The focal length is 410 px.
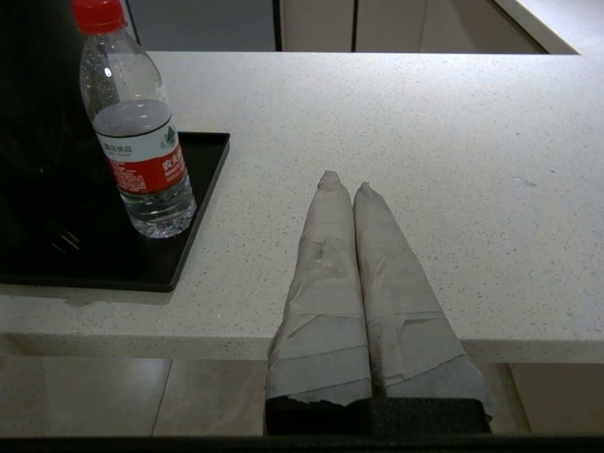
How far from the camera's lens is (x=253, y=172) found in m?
0.49

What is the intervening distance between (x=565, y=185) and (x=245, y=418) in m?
0.93

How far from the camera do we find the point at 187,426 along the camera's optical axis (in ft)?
3.46

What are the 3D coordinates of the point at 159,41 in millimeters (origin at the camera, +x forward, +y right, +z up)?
(1875, -649, 844)

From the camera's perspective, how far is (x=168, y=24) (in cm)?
182.4

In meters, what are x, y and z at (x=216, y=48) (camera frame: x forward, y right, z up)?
(1.887, -0.392, 0.823)

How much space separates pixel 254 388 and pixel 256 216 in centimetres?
82.2

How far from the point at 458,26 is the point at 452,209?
1.43m

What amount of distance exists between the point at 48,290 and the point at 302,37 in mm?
1821

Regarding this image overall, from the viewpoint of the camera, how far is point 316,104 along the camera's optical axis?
2.009 feet

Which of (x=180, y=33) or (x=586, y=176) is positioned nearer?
(x=586, y=176)

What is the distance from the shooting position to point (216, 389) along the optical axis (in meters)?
1.11

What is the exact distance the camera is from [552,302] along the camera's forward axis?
34.8 cm

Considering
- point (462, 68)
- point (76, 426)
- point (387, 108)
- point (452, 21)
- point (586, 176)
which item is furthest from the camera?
point (452, 21)

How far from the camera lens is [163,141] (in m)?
0.35

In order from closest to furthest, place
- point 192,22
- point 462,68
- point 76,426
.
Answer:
point 462,68
point 76,426
point 192,22

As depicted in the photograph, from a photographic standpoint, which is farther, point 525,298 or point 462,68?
point 462,68

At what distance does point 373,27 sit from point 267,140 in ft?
5.22

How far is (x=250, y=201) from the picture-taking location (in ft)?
1.49

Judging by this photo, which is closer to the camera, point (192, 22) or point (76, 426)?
point (76, 426)

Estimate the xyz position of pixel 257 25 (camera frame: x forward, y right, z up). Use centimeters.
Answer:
(181.6, -19.9, 89.6)

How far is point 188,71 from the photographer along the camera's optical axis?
0.71 meters

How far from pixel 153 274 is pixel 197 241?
0.05 meters
